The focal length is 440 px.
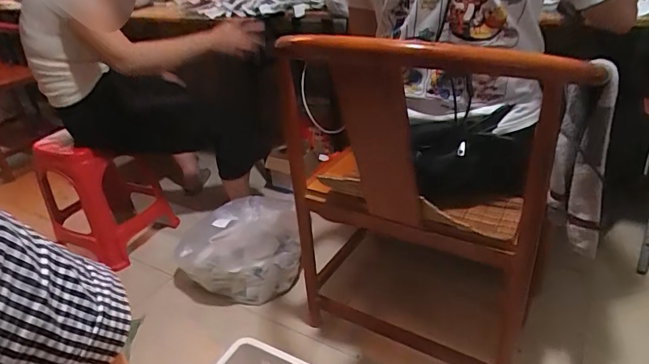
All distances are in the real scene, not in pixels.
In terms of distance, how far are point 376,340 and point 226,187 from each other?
0.98 m

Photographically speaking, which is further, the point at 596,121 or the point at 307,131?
the point at 307,131

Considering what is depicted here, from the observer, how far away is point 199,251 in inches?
52.10

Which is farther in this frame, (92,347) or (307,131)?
(307,131)

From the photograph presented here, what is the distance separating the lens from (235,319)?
1307 mm

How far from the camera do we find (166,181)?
1925 mm

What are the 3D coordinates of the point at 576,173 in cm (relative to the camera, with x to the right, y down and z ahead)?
(48.6, -1.6, 85.6)

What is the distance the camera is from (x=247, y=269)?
50.62 inches

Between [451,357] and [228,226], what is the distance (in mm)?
724

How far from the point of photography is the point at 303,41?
71.4 cm

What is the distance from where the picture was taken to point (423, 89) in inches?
35.21

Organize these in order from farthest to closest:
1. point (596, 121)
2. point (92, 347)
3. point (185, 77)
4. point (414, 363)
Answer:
1. point (185, 77)
2. point (414, 363)
3. point (596, 121)
4. point (92, 347)

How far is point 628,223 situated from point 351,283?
953 millimetres

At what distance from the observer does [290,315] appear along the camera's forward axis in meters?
1.27

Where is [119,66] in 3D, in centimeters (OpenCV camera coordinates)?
(-53.7, -30.3, 116.3)

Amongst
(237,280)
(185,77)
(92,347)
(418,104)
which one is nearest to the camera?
(92,347)

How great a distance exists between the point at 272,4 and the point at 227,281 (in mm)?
862

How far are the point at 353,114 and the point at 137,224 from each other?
112.7 cm

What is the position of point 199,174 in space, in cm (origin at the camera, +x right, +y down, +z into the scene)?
(-53.1, -3.2, 187.8)

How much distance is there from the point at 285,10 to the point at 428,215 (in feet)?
2.72

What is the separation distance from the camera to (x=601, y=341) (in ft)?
3.77

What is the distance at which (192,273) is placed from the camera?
1.37 meters

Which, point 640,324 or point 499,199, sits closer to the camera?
point 499,199
